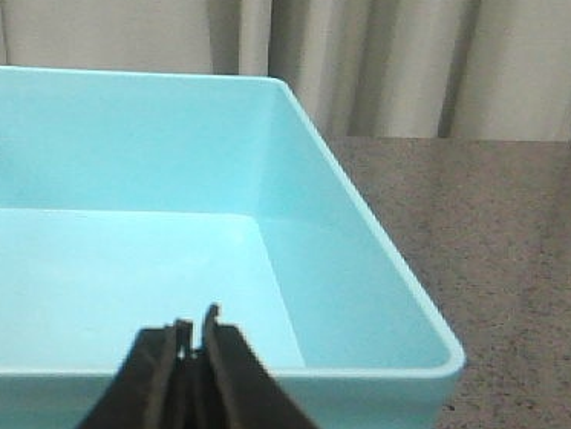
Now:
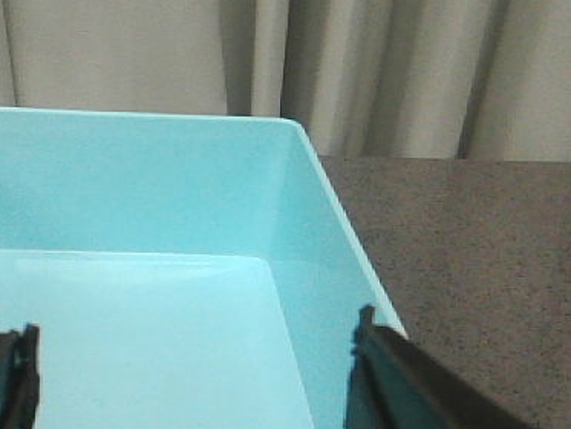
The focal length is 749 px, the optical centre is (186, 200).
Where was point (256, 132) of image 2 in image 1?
[244, 91]
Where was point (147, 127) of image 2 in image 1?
[139, 87]
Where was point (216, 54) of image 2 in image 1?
[204, 38]
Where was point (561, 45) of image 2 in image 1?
[532, 28]
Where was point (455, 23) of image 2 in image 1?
[431, 8]
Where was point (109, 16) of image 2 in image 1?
[101, 0]
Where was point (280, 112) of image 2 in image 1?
hidden
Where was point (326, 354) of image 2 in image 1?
[311, 276]
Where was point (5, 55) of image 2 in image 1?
[0, 38]
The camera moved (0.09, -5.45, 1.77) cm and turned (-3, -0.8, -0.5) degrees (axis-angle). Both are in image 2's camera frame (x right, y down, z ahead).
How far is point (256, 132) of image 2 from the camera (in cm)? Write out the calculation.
In image 1: (244, 91)
Lens distortion: small
With the camera's turn undone = (244, 91) rotated by (3, 0.8, 0.5) degrees = (256, 51)
Disparity in y = 51 − 132 = -81 px
Pixels from centre = 51 − 200 = -149 px
Depth = (focal length × move down − pixels from centre × move ahead) / disparity = (749 × (-5.45) − (-149) × 1.77) / (-81) = (-4082.05 − (-263.73)) / (-81) = -3818.32 / (-81) = 47.1 cm
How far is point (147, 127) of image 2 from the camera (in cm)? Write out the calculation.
In image 1: (139, 87)
Lens distortion: small
With the camera's turn undone = (139, 87) rotated by (3, 0.8, 0.5) degrees = (150, 46)
Disparity in y = 46 − 127 = -81 px
Pixels from centre = 46 − 200 = -154 px
Depth = (focal length × move down − pixels from centre × move ahead) / disparity = (749 × (-5.45) − (-154) × 1.77) / (-81) = (-4082.05 − (-272.58)) / (-81) = -3809.47 / (-81) = 47.0 cm
